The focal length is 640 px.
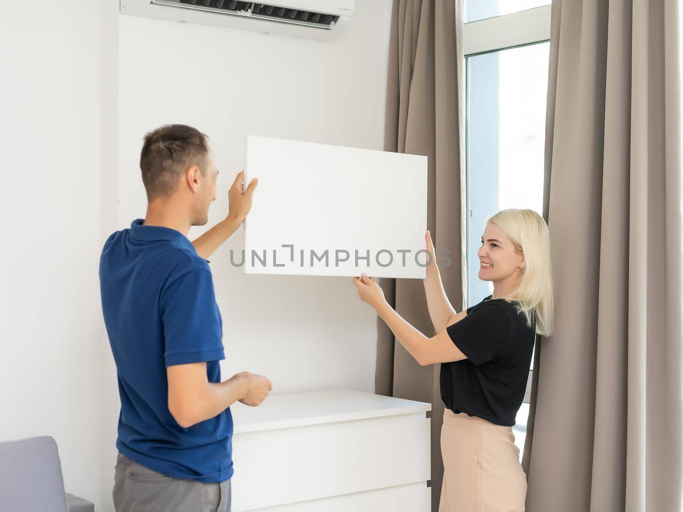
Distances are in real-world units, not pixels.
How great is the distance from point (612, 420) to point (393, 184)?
1.02 meters

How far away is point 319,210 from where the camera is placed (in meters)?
2.13

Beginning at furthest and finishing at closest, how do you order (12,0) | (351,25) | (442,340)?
(351,25) > (12,0) > (442,340)

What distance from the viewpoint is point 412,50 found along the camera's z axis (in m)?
2.76

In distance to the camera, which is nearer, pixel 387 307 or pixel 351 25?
pixel 387 307

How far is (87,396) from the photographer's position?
7.70 feet

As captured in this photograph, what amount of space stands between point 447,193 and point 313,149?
690mm

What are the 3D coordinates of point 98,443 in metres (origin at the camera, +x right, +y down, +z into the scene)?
(-0.89, 0.69, 2.37)

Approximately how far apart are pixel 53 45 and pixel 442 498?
2.05m

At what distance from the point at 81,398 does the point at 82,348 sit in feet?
0.61

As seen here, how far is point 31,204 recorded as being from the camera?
7.42 ft

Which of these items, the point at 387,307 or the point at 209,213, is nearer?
the point at 387,307

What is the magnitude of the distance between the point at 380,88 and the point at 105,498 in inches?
80.4

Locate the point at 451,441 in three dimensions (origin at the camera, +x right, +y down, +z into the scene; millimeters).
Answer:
(339, 570, 1977)

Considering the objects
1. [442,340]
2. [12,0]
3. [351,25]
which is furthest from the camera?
[351,25]

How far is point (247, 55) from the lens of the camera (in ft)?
8.47

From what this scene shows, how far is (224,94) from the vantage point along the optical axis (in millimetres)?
2531

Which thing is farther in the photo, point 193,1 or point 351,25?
point 351,25

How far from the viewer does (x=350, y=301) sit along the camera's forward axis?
284 cm

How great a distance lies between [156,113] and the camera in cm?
238

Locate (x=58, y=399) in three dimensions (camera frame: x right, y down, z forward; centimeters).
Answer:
(-101, 51, 229)

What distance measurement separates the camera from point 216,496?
1.43 m

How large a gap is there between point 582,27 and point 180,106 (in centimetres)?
143
